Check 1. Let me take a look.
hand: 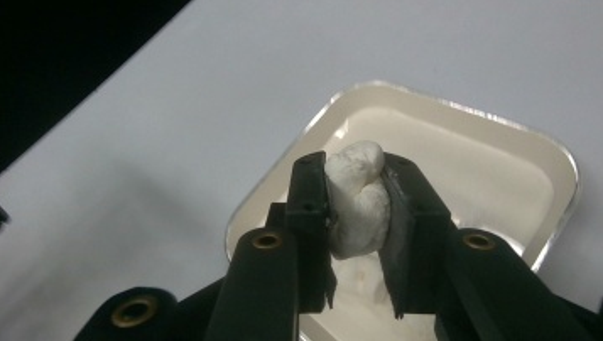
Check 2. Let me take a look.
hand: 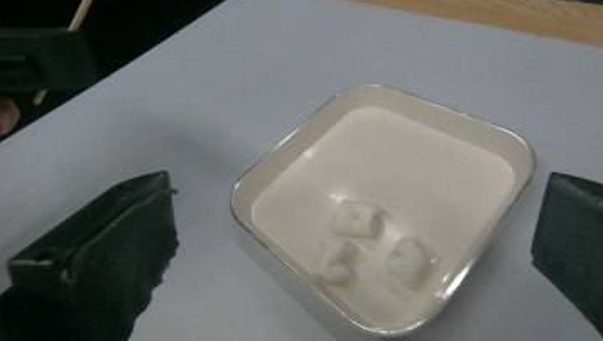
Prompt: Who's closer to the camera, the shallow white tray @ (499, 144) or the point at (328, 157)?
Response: The shallow white tray @ (499, 144).

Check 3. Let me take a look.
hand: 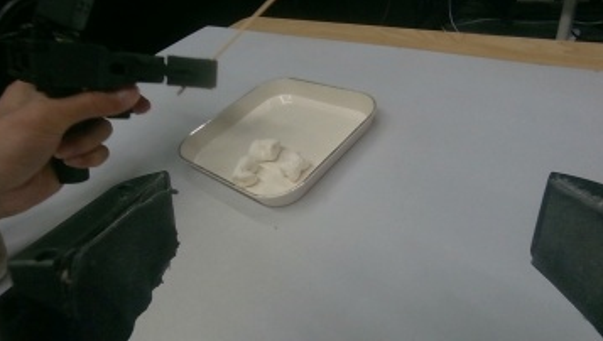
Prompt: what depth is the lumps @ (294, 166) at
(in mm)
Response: 303 millimeters.

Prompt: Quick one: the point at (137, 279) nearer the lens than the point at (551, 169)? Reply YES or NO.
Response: YES.

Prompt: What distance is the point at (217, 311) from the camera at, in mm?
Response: 231 millimeters.

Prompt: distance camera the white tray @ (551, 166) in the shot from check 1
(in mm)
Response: 177 millimeters.

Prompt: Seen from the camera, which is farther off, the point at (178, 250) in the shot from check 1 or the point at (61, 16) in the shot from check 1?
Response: The point at (61, 16) in the shot from check 1.

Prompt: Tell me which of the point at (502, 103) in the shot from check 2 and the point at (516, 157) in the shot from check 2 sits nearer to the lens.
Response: The point at (516, 157) in the shot from check 2.

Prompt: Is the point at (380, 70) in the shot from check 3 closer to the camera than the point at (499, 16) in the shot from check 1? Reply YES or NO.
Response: NO.

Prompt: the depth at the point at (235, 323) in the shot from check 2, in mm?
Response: 209 millimeters.

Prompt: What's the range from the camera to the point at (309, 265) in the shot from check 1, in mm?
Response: 78 millimeters.

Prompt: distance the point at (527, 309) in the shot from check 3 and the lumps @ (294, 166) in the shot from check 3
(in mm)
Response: 186 millimeters.

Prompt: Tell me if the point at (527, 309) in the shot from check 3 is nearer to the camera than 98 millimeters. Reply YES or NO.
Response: NO.

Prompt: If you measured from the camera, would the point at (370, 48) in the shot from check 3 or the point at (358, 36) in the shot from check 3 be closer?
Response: The point at (370, 48) in the shot from check 3.

